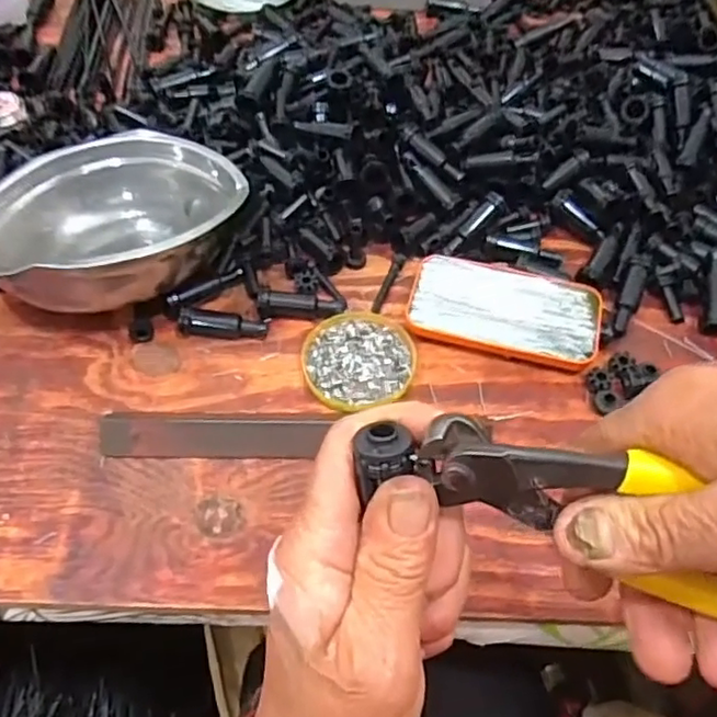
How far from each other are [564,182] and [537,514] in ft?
1.43

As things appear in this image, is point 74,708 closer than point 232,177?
No

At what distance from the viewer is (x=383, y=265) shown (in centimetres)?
56.6

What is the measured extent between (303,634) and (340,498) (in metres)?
0.04

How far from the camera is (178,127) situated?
626mm

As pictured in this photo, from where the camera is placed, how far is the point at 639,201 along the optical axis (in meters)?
0.57

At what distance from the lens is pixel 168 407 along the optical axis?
0.48 m

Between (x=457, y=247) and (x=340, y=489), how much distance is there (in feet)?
1.23

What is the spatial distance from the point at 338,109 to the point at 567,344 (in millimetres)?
303

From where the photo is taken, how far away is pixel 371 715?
0.637ft

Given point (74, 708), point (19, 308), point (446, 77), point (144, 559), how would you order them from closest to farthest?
point (144, 559) < point (19, 308) < point (446, 77) < point (74, 708)

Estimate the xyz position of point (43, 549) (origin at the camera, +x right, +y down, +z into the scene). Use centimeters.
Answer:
(-20.1, 12.2, 42.3)

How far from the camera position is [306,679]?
0.20 metres

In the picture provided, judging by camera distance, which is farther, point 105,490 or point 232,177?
point 232,177

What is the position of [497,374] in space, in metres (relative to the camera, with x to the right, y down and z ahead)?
(0.105, 0.012, 0.505)

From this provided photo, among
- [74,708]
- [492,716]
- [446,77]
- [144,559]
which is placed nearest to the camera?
[144,559]

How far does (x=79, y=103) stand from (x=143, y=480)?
0.42 meters

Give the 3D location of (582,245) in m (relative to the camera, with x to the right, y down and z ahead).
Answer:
(0.195, -0.099, 0.579)

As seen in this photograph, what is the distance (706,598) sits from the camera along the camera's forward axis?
20.9cm

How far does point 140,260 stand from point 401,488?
1.166 ft

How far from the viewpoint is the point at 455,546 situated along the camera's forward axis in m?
0.23

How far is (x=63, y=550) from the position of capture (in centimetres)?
42.2

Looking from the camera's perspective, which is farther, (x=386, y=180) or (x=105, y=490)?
(x=386, y=180)
